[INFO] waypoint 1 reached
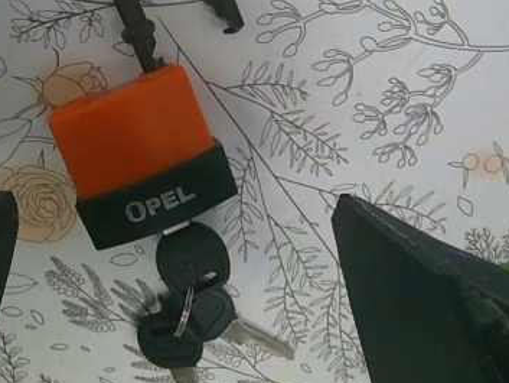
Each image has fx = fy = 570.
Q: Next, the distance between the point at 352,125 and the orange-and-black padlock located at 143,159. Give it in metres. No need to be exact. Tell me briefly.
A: About 0.07 m apart.
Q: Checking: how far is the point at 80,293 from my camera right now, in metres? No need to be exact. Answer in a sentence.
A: It's about 0.19 m away.
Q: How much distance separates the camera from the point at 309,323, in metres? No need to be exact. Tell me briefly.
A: Maybe 0.22 m.
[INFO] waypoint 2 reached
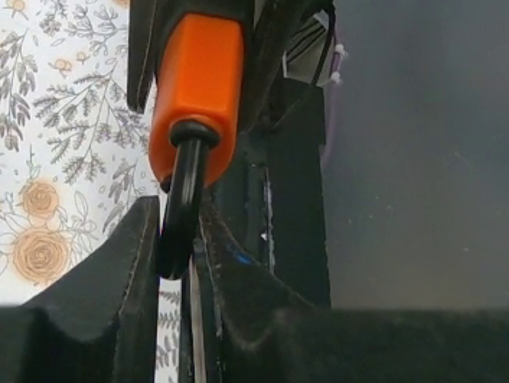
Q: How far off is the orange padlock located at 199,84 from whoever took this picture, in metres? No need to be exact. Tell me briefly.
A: About 0.12 m from the camera.
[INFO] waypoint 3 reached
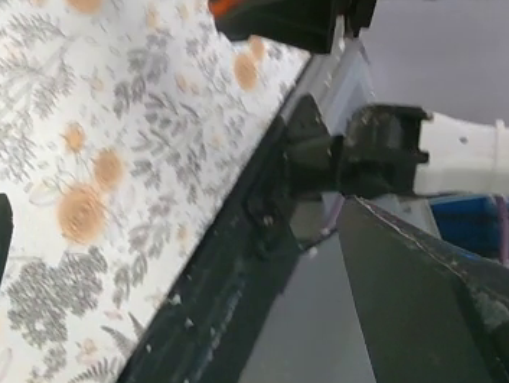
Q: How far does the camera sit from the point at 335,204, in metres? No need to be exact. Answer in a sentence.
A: I'd estimate 0.73 m.
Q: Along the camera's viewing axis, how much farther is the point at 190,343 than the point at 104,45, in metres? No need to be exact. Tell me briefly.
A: 0.07 m farther.
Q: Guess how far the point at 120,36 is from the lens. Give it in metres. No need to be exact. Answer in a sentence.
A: The depth is 0.43 m.
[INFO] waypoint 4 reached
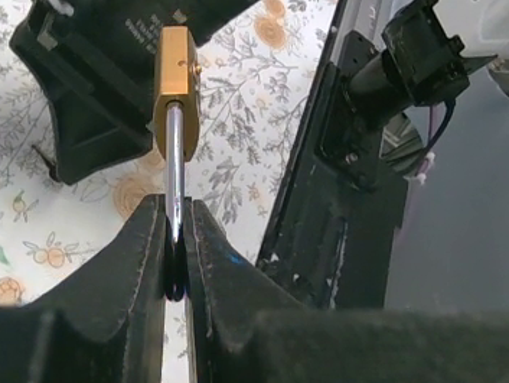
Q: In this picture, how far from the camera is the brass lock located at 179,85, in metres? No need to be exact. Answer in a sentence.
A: I'd say 0.14 m.
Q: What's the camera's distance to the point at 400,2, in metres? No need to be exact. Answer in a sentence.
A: That's 0.77 m.
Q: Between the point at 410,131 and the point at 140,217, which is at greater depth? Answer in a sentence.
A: The point at 410,131 is more distant.
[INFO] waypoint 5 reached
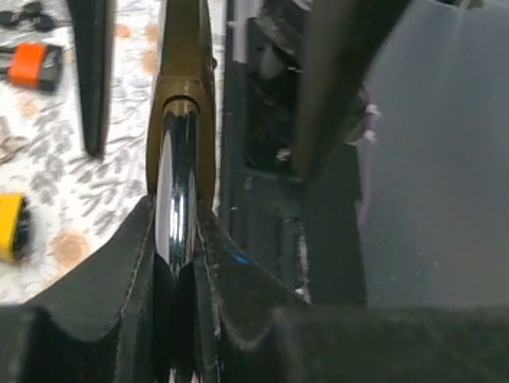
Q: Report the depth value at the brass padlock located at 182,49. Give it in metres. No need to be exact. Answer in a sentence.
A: The camera is 0.13 m from the brass padlock located at 182,49.
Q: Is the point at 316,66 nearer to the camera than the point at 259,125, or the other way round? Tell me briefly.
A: The point at 316,66, I think.
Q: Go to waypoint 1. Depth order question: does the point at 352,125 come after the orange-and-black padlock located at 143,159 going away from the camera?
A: Yep
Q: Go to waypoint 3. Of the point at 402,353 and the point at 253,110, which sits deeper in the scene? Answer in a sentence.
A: The point at 253,110 is the farther one.
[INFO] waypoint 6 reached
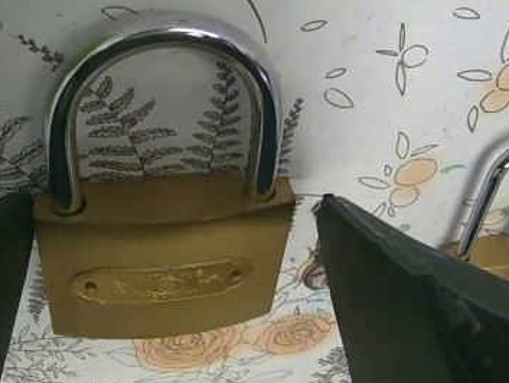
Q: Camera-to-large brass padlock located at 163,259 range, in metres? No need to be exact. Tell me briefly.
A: Roughly 0.15 m from the viewpoint.
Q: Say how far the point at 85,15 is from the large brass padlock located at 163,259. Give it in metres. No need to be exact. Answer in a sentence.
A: That's roughly 0.06 m.
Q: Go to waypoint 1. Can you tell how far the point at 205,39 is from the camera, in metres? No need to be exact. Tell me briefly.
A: 0.17 m or so.
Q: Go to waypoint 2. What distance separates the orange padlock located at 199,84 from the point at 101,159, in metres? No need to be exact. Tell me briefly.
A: Approximately 0.34 m.
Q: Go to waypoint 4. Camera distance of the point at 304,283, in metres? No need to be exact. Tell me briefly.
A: 0.48 m.
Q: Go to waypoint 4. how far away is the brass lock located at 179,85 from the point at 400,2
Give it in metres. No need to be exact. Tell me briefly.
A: Close to 0.70 m.
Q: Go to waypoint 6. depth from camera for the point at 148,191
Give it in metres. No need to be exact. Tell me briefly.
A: Estimated at 0.15 m.
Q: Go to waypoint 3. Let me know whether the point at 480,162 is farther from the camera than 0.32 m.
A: Yep
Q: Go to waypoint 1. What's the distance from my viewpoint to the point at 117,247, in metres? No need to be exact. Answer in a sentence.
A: The depth is 0.19 m.
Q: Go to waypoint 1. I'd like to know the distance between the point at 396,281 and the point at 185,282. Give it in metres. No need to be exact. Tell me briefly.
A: Roughly 0.08 m.
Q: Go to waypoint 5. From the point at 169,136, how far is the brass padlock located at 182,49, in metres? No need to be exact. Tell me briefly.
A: About 0.02 m, straight-line.
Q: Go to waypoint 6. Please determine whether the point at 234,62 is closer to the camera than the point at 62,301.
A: Yep
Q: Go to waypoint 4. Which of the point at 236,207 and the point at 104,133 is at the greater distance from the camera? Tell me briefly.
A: Probably the point at 236,207.
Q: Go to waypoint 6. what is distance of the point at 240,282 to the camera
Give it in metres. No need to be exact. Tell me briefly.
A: About 0.16 m.
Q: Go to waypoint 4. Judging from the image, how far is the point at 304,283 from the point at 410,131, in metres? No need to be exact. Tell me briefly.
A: 0.25 m
